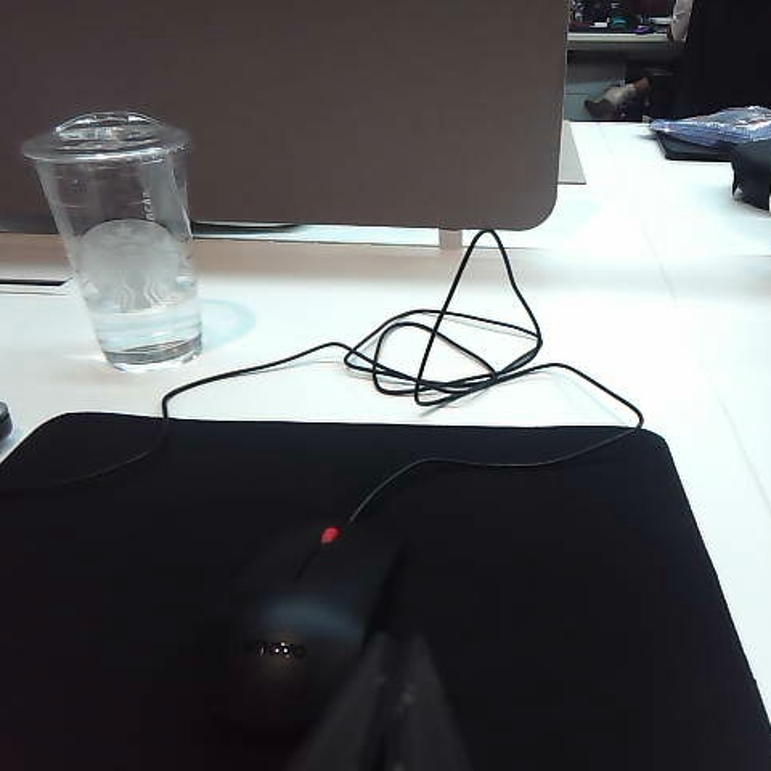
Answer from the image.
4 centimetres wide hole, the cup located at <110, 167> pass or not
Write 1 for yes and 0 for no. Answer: 0
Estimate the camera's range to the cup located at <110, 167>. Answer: The camera is 16.5 inches from the cup located at <110, 167>.
